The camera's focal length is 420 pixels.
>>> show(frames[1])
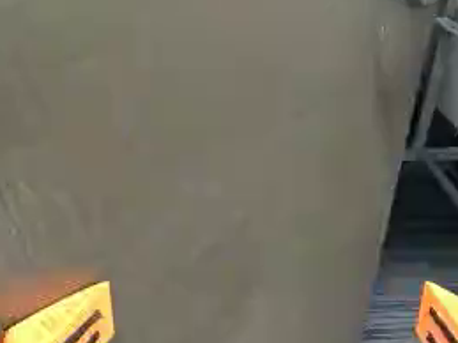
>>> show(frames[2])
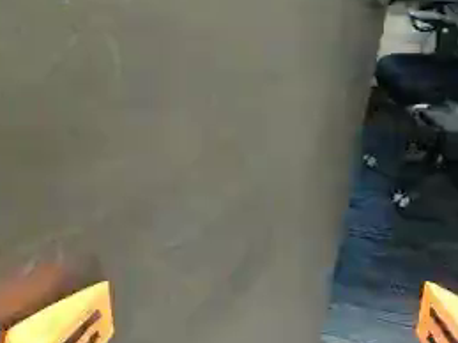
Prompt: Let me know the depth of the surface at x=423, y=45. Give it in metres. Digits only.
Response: 2.67

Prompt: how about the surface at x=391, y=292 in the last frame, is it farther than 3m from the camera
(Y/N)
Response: N

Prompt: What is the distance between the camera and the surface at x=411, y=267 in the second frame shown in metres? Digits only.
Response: 1.48

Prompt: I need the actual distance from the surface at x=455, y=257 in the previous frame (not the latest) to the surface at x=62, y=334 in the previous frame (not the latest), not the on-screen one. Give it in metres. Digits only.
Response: 1.56

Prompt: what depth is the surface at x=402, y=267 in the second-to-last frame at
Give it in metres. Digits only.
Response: 1.40

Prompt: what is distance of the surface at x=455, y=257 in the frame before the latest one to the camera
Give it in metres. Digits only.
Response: 1.43

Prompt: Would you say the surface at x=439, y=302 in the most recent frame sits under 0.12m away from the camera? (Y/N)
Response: N

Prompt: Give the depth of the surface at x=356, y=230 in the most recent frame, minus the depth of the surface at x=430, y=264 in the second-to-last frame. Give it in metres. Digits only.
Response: 0.25

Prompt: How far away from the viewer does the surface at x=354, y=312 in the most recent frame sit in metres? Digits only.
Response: 1.30

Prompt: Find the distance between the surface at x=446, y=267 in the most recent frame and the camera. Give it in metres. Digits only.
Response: 1.48

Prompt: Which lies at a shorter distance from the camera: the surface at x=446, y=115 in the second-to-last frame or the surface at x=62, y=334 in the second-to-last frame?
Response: surface at x=62, y=334 in the second-to-last frame

